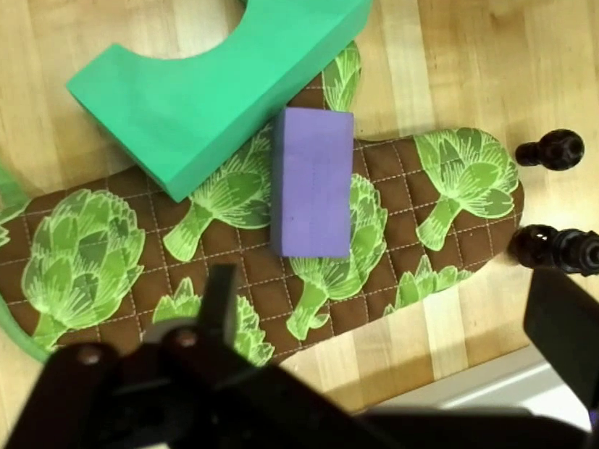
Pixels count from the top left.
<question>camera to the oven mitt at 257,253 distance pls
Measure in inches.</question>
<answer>approx. 12.3 inches</answer>
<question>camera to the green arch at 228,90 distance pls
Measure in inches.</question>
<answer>approx. 10.7 inches</answer>
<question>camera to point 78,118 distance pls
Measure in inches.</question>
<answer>approx. 12.0 inches</answer>
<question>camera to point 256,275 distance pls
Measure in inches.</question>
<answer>approx. 12.3 inches</answer>
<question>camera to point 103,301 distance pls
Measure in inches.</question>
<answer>approx. 11.3 inches</answer>
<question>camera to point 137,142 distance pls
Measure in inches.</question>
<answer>approx. 10.2 inches</answer>
